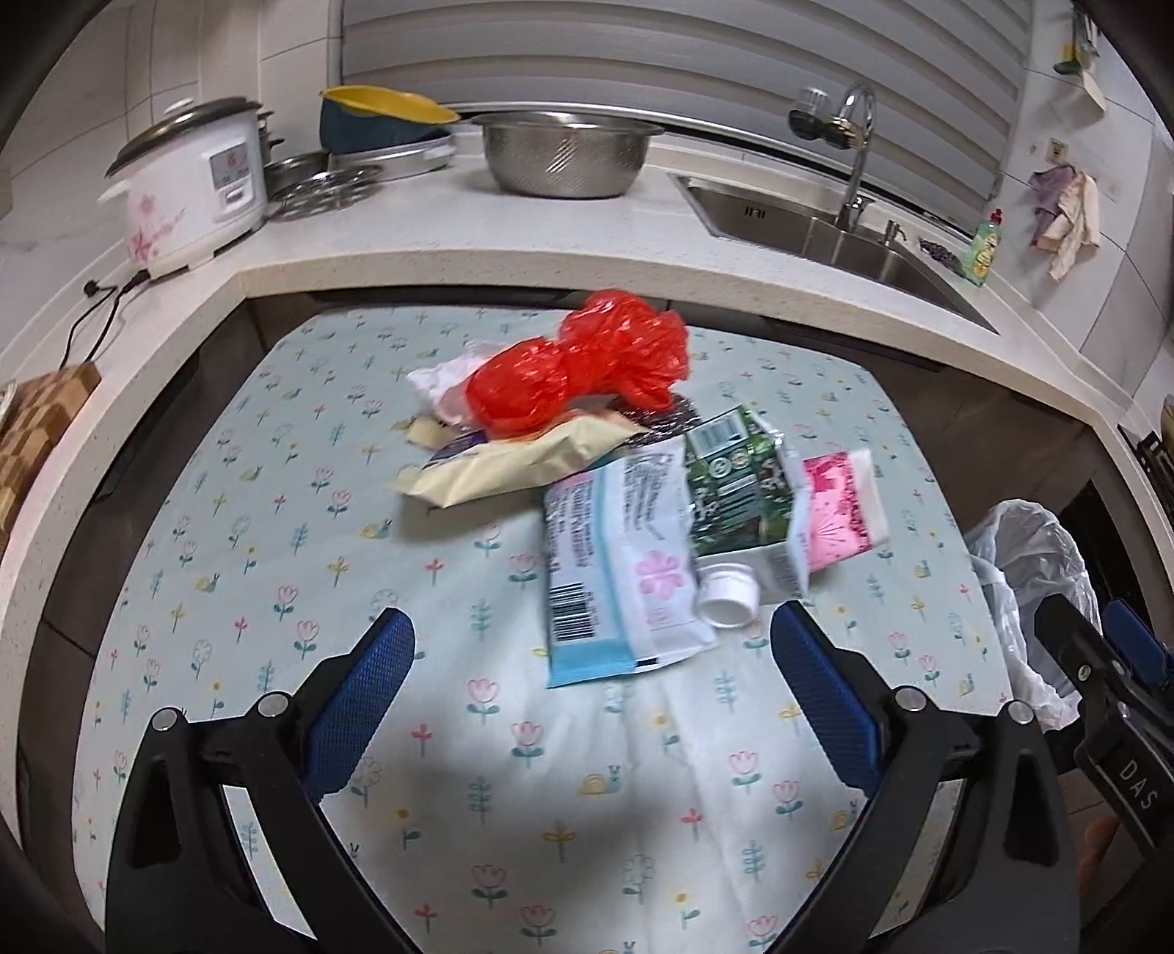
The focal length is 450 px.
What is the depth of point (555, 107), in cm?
69.9
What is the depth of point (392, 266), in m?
0.39
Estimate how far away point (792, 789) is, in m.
0.17
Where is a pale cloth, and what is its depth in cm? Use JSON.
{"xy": [456, 734], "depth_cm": 18.6}
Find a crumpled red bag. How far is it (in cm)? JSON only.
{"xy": [595, 368], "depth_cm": 26.5}
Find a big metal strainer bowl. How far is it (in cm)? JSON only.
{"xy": [566, 155], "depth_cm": 46.4}
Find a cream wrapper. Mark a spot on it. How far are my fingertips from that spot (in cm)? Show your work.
Where the fingertips would meet: pixel (587, 594), depth: about 13.1 cm
Cream wrapper: pixel (514, 463), depth: about 22.7 cm
Ahead = object depth - fingertip depth = 22.7 - 13.1 = 9.6 cm
Right of the fingertips: about -3.7 cm
Down from the fingertips: about -4.2 cm
Total distance = sqrt(ahead^2 + right^2 + down^2) = sqrt(9.6^2 + (-3.7)^2 + (-4.2)^2) = 11.1 cm
